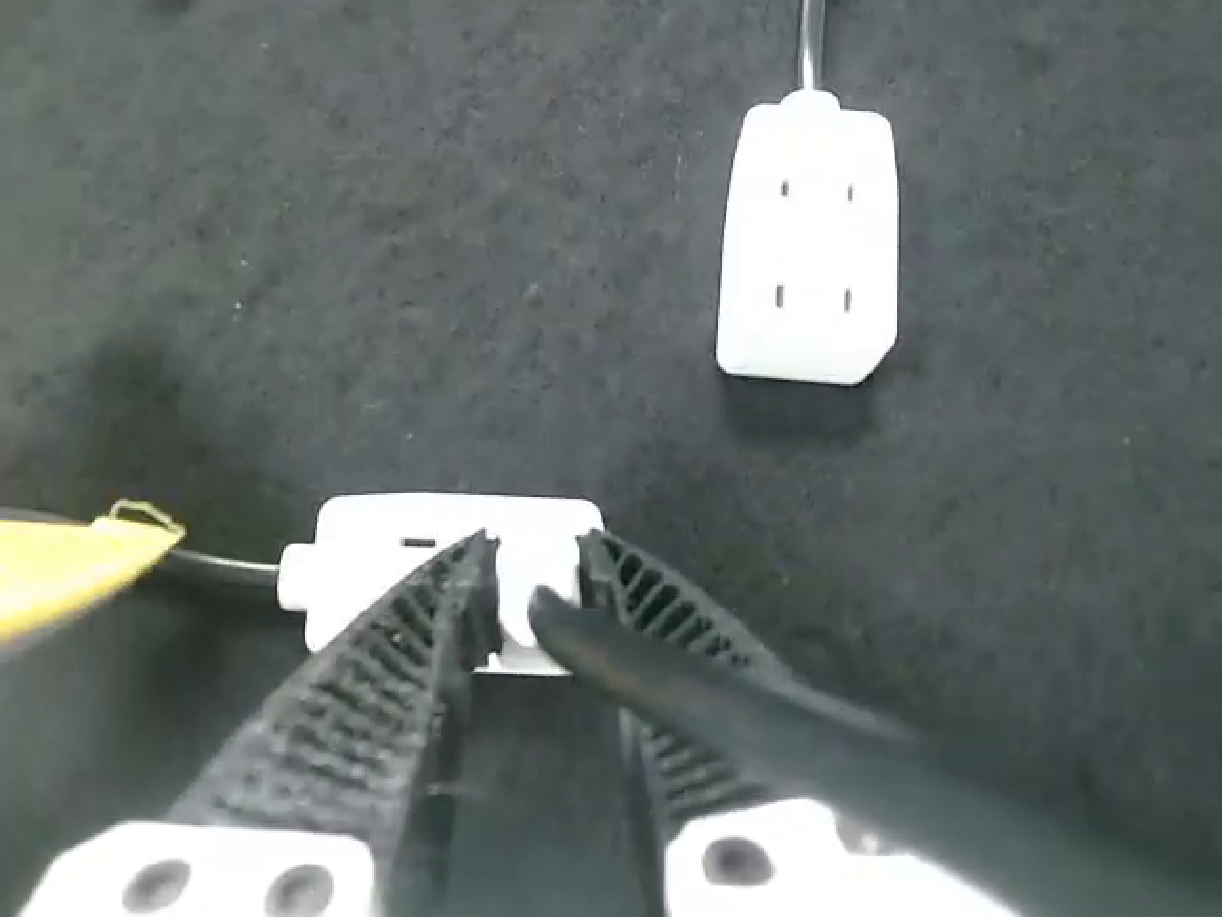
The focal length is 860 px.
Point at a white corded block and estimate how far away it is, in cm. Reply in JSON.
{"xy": [808, 314], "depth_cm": 15.1}
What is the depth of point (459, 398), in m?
0.17
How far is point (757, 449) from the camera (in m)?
0.17
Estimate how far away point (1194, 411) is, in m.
0.16
